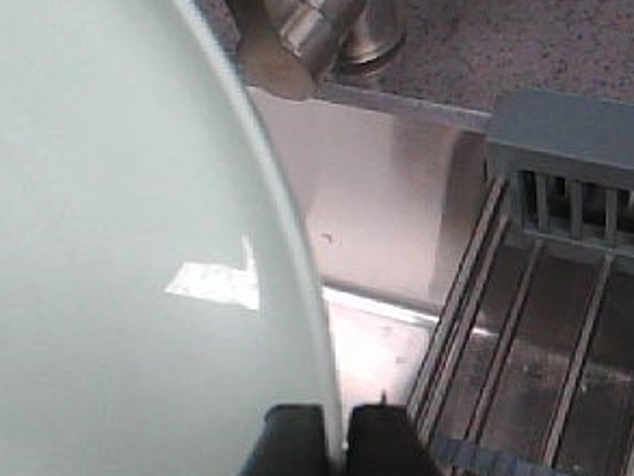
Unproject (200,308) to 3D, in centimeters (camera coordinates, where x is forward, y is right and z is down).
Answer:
(14.3, -1.5, 0.9)

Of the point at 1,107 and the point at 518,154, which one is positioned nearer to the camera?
the point at 1,107

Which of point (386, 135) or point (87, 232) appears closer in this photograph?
point (87, 232)

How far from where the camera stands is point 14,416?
15.0 cm

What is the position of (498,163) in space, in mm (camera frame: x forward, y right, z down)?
(496, 85, -35)

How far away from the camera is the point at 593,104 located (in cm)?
48.3

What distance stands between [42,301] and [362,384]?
0.343 metres

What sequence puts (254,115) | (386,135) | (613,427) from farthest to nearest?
1. (386,135)
2. (613,427)
3. (254,115)

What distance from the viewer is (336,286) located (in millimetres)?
508

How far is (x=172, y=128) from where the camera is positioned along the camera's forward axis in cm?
14.2

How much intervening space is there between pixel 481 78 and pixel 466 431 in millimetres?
169

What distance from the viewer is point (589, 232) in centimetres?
48.8

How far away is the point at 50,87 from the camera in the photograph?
0.143 metres

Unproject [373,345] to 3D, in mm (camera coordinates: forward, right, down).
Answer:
(488, 26, 49)

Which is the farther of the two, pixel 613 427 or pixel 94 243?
pixel 613 427

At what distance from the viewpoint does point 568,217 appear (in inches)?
19.36

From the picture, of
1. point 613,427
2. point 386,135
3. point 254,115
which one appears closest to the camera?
point 254,115

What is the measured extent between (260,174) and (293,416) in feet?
0.108

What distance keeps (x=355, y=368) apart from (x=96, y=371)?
0.346 m

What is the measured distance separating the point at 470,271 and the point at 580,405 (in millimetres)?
78

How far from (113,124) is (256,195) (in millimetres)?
23

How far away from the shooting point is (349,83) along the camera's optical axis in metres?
0.528

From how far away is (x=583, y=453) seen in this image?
451 millimetres
